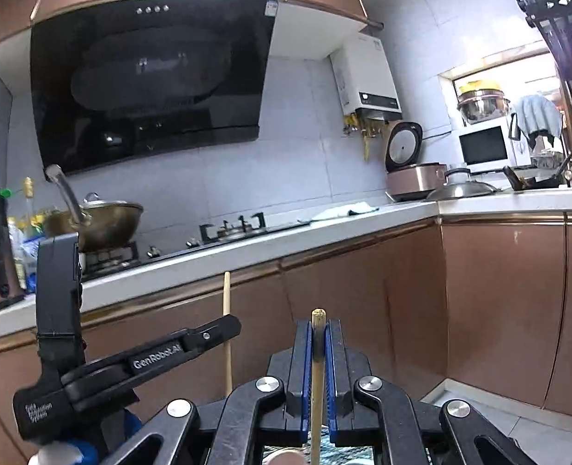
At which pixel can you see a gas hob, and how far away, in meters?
(227, 228), 0.895 meters

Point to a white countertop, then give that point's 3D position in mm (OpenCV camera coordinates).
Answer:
(357, 221), at (179, -29, 700)

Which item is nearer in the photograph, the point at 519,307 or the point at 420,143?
the point at 519,307

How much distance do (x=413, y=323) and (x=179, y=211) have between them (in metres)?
0.931

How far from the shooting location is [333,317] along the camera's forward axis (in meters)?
0.674

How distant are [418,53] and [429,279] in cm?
132.1

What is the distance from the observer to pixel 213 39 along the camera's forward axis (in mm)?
785

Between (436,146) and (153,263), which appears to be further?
(436,146)

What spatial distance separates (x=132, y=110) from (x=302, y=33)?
2.614 ft

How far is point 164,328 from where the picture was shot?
50.0 cm

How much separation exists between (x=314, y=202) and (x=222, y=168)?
0.451m

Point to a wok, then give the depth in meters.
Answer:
(103, 217), 0.598 meters

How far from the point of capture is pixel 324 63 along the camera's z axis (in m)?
1.363

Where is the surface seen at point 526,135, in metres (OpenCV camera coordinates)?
(0.859, -0.385, 0.722)

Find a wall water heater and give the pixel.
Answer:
(369,78)

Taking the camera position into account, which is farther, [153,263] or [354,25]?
[354,25]

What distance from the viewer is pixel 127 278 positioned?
470mm

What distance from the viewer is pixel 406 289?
790mm

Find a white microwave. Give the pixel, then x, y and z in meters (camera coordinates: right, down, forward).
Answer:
(484, 143), at (0.926, -0.448, 1.069)

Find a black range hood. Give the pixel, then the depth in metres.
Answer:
[150,82], 0.753 metres

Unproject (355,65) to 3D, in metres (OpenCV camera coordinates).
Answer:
(0.335, -0.877, 1.272)

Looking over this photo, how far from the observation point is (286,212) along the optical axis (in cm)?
124.7

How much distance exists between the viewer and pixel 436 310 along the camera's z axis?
2.832 feet
